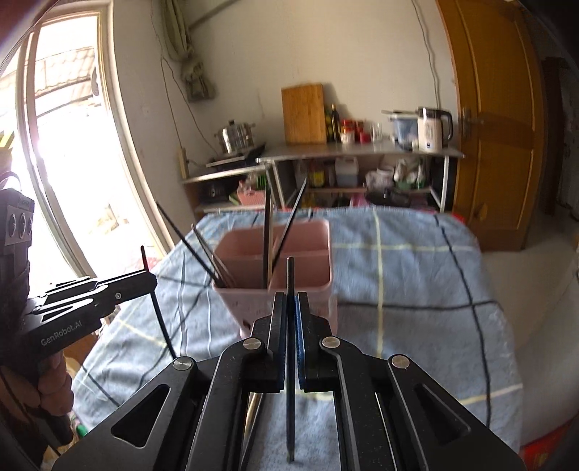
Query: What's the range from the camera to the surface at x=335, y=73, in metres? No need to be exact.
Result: 1.18
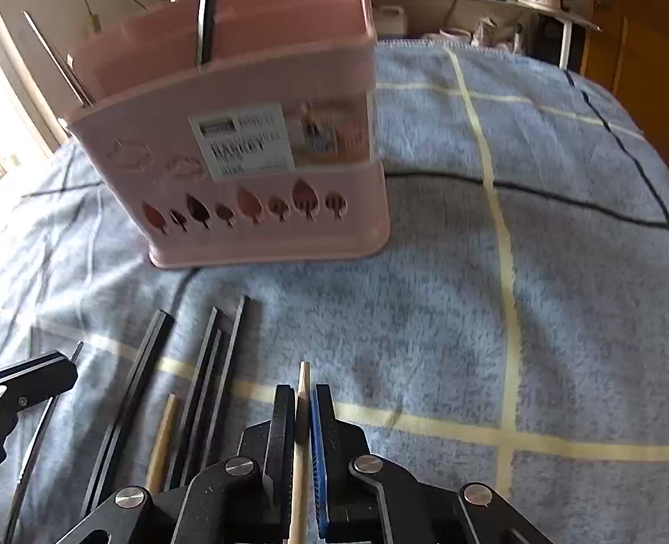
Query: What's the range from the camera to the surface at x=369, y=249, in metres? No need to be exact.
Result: 0.18
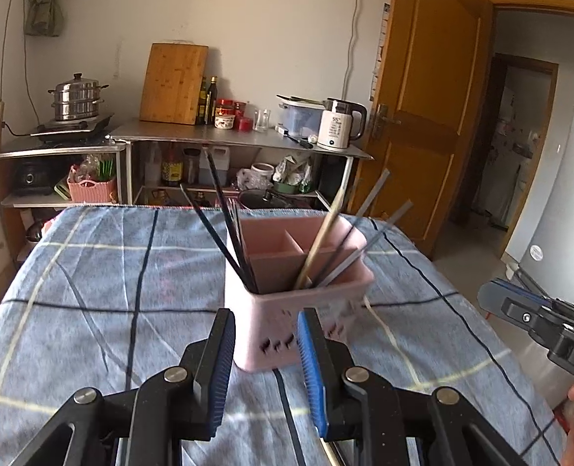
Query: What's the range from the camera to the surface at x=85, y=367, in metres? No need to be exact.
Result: 0.25
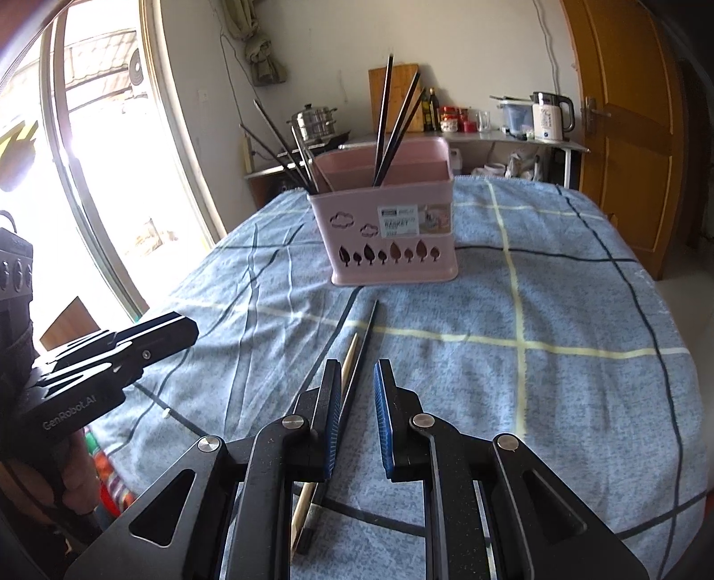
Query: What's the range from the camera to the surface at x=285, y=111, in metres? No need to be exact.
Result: 1.52
